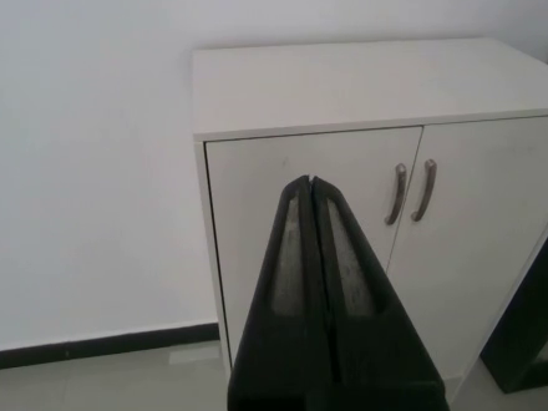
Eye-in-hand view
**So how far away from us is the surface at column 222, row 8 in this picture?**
0.619 m

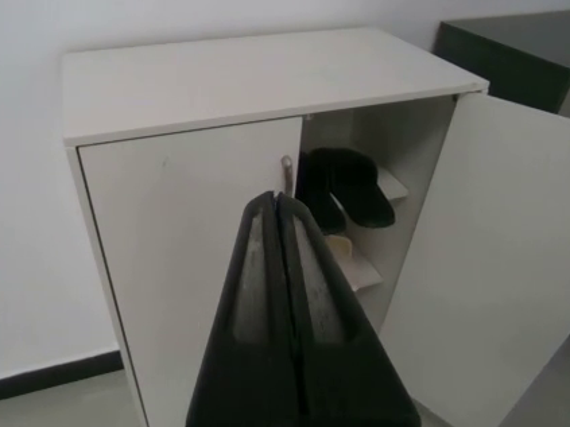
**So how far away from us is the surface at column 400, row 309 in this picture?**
0.852 m

